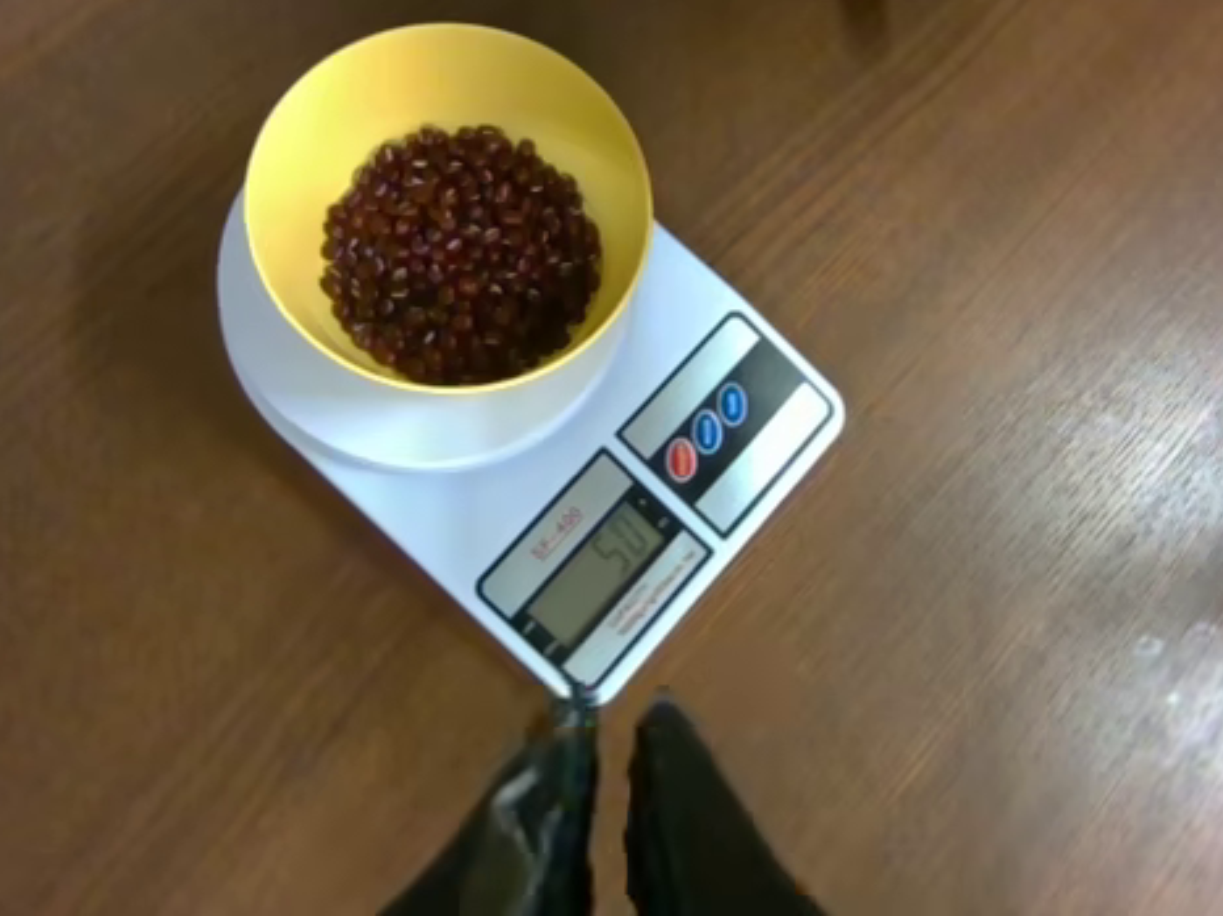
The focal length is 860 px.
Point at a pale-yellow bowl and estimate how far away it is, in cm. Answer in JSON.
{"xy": [431, 74], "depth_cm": 27.9}
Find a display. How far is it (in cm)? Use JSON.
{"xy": [623, 544], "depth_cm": 30.5}
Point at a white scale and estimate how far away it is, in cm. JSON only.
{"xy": [578, 497], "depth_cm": 30.3}
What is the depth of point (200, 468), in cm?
31.3
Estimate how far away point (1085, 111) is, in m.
0.387
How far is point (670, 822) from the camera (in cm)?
7.1
